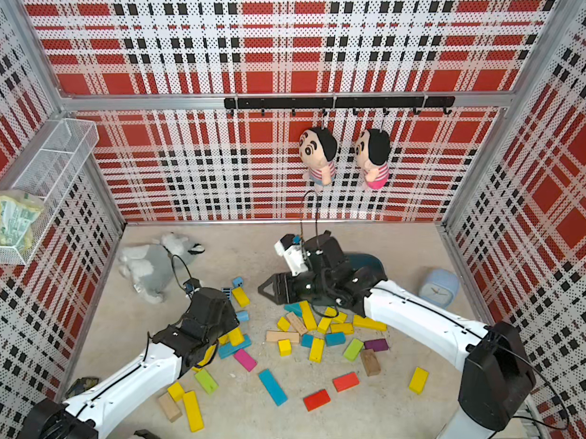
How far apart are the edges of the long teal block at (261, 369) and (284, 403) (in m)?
0.100
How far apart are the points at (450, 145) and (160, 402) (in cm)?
107.9
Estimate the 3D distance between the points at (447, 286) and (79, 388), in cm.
98.3
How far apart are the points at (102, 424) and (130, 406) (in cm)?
5.9
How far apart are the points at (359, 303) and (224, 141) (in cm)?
67.5
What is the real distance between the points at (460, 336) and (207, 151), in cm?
85.7
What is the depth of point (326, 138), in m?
0.950
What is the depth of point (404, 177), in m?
1.150
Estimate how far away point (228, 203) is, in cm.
123.8
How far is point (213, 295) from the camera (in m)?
0.670
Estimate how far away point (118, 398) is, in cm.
47.6
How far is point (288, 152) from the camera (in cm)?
107.8
